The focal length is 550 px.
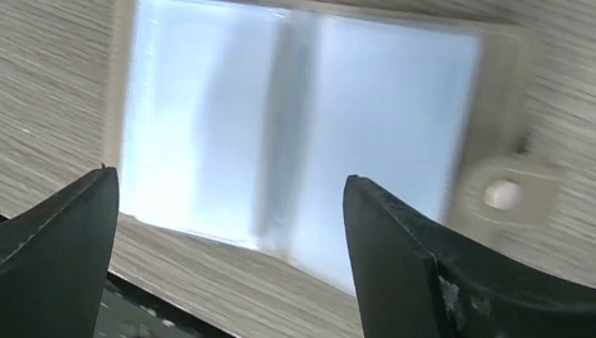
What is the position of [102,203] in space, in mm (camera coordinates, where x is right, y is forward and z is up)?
(-50, 135, -9)

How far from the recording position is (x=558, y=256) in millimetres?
212

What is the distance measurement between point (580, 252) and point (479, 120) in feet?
0.239

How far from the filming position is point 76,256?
0.375 feet

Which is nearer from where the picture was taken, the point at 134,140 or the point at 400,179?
the point at 400,179

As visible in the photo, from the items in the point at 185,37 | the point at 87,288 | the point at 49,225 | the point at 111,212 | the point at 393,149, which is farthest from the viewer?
the point at 185,37

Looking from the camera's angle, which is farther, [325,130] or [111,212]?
[325,130]

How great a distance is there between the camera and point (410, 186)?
183 millimetres

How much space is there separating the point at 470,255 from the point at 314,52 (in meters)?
0.118

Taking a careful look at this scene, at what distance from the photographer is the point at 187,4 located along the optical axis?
20.2 centimetres

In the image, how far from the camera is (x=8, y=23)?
22.9 centimetres

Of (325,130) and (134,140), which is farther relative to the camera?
(134,140)

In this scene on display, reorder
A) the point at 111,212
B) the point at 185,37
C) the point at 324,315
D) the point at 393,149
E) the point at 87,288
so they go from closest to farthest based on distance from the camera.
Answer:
the point at 87,288
the point at 111,212
the point at 393,149
the point at 185,37
the point at 324,315

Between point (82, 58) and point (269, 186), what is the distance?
100mm

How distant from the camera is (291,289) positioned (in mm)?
235

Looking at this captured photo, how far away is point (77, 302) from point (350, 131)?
10.9 cm

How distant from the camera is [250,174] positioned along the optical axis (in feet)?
0.700

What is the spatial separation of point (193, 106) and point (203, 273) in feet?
0.251

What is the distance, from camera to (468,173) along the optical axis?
17.8cm

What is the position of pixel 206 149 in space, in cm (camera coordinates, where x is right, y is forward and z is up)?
(-3.7, 21.4, 0.8)

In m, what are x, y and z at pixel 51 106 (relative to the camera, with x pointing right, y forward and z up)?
(-0.112, 0.235, 0.028)

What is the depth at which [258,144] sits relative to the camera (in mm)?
210

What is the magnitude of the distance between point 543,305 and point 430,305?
0.029 m
